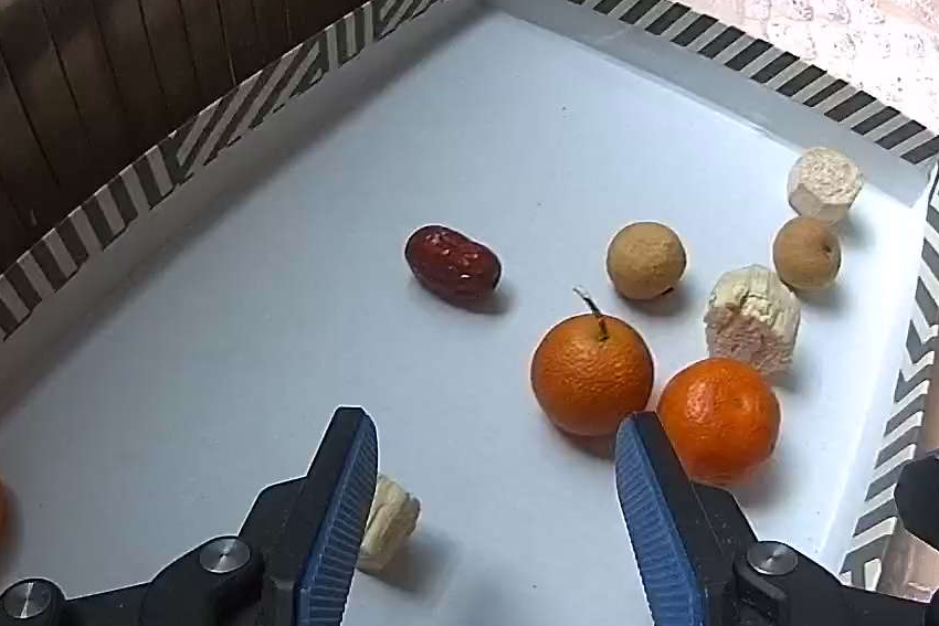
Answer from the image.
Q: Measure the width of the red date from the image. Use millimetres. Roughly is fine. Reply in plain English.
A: My estimate is 20 millimetres.
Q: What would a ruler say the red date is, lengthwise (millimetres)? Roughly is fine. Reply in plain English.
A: around 29 millimetres
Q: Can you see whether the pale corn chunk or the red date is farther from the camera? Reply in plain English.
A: The red date.
